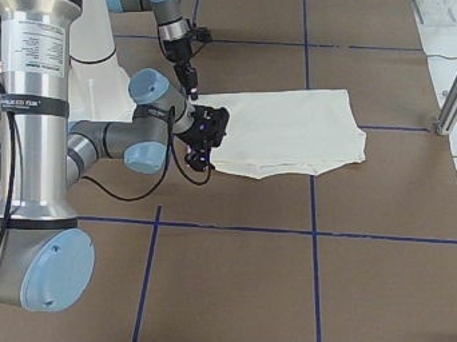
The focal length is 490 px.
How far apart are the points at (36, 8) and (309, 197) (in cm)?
84.8
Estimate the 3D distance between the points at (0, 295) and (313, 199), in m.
0.850
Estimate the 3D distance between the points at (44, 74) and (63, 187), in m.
0.147
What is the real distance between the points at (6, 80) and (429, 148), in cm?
116.1
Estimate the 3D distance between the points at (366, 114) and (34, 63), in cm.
111.7
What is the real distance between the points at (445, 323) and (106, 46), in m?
1.054
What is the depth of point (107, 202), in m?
1.278
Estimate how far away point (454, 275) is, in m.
1.161
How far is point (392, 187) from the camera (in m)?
1.317
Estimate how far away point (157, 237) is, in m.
1.225
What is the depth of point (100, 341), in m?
1.065
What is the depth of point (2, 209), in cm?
64.3
